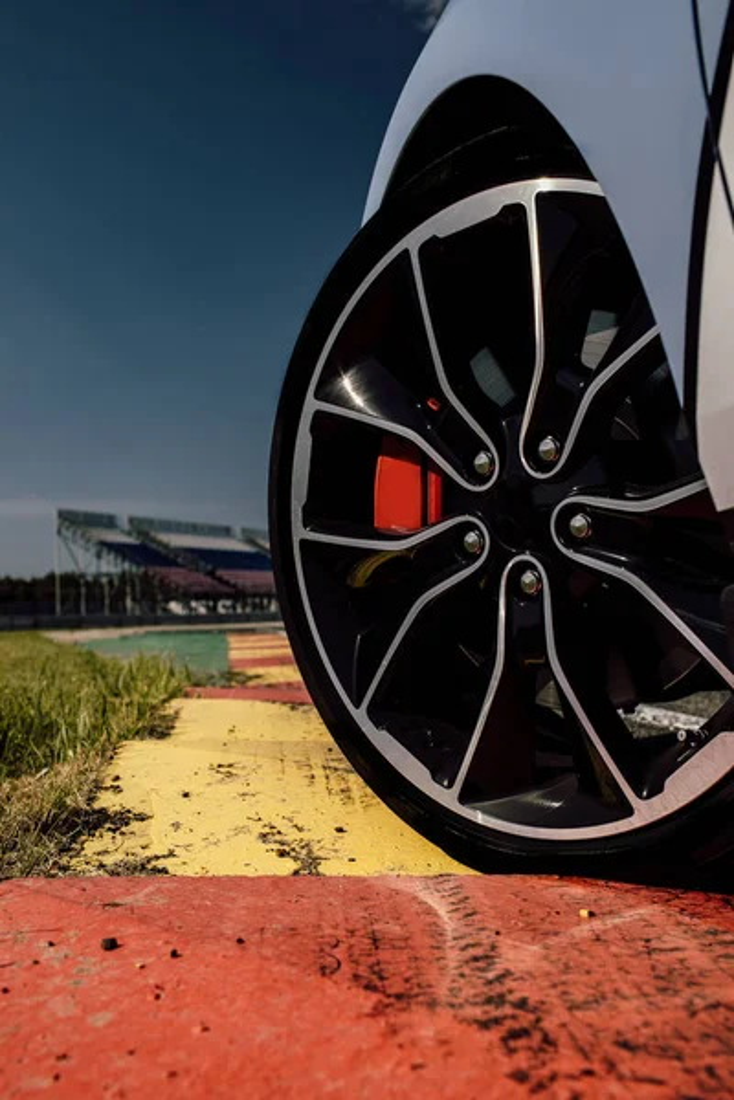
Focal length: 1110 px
Query: The red brake caliper is how far from the camera? [inches] Tell me briefly.
Result: About 35.3 inches from the camera.
